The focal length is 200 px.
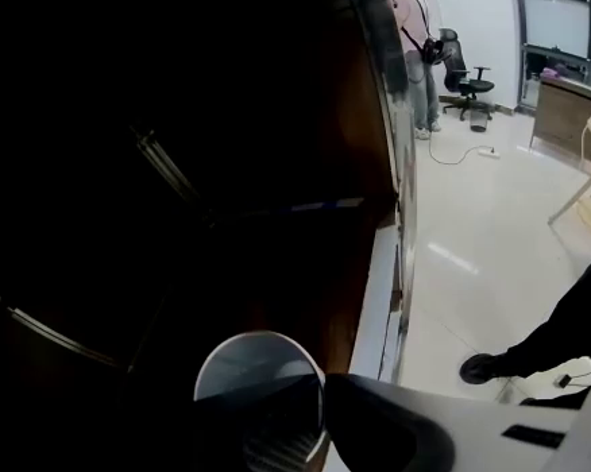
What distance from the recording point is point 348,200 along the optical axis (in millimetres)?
283

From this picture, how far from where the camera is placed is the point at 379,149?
8.76 inches

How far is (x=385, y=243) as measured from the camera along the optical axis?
0.682ft

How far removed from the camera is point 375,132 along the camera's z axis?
0.212 m

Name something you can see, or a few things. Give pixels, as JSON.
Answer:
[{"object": "office chair", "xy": [463, 77]}, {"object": "white paper cup", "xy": [259, 370]}, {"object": "person", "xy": [416, 49]}]
